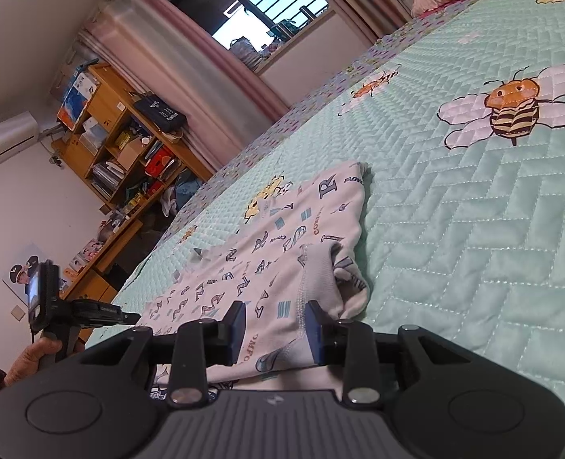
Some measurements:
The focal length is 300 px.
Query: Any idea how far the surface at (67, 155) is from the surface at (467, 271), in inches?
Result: Best guess: 123.2 in.
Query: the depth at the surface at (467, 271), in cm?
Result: Roughly 10.8 cm.
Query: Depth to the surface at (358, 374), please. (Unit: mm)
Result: Estimated at 64 mm.
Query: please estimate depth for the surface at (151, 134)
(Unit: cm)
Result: Roughly 217.4 cm from the viewpoint.
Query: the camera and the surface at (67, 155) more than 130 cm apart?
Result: yes
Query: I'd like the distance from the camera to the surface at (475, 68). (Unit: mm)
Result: Roughly 238 mm.
